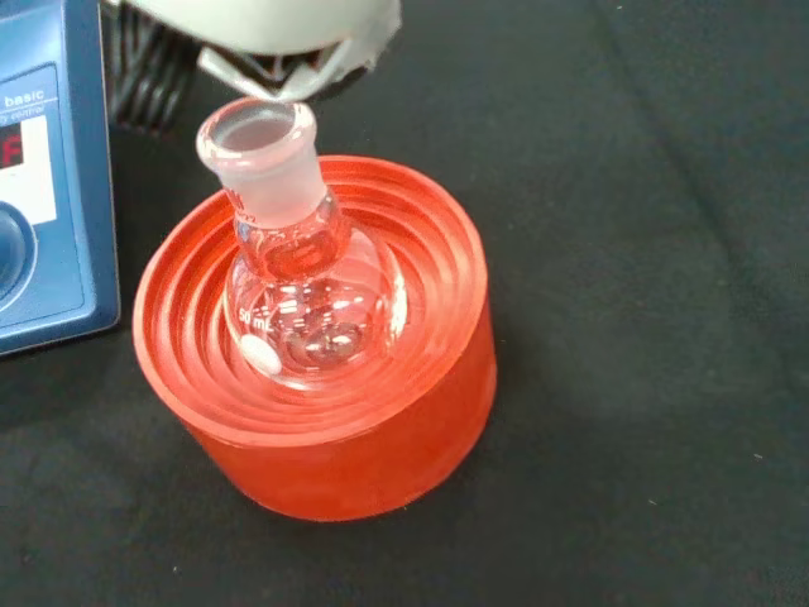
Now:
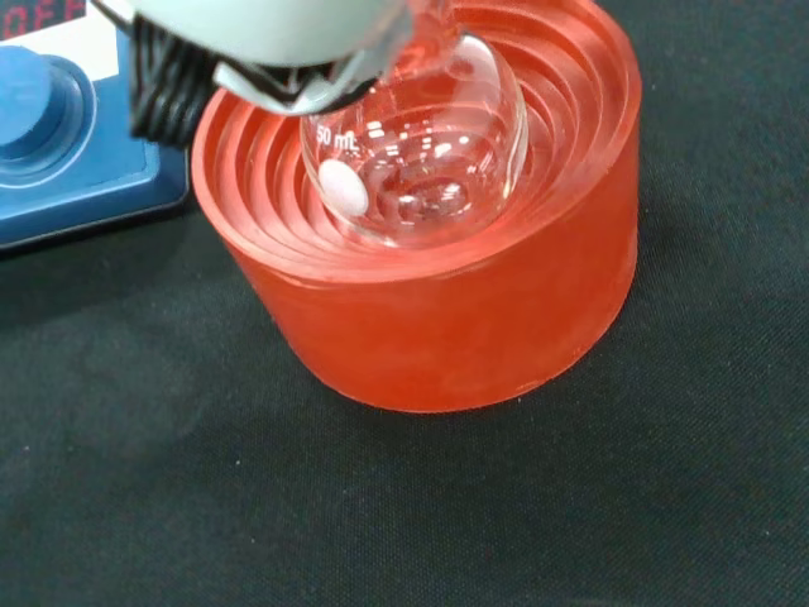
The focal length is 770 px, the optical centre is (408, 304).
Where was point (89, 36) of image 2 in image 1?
[28, 181]
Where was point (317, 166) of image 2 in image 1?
[239, 335]
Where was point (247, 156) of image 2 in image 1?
[178, 314]
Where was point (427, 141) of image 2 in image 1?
[327, 316]
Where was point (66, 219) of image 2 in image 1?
[10, 347]
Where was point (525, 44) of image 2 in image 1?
[402, 219]
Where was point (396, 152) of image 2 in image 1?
[302, 324]
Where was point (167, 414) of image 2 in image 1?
[110, 525]
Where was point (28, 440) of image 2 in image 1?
out of view
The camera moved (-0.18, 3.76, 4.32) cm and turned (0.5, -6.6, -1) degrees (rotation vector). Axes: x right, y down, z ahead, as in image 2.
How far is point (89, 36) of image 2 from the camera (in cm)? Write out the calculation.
In image 1: (28, 181)
Lens distortion: small
With the camera's turn undone = (28, 181) rotated by (-0.5, 6.6, 1) degrees = (135, 188)
Shift in y = 188 - 36 = 152 px
Pixels from centre = 188 - 304 = -116 px
Depth = (focal length * move down - pixels from centre * move ahead) / shift = (770 * 3.76 - (-116) * 4.32) / 152 = (2895.2 - (-501.12)) / 152 = 3396.32 / 152 = 22.3 cm
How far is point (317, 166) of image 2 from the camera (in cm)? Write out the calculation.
In image 1: (239, 335)
Lens distortion: small
With the camera's turn undone = (239, 335) rotated by (-0.5, 6.6, 1) degrees = (329, 339)
Shift in y = 339 - 166 = 173 px
Pixels from centre = 339 - 304 = 35 px
Depth = (focal length * move down - pixels from centre * move ahead) / shift = (770 * 3.76 - 35 * 4.32) / 173 = (2895.2 - 151.2) / 173 = 2744 / 173 = 15.9 cm
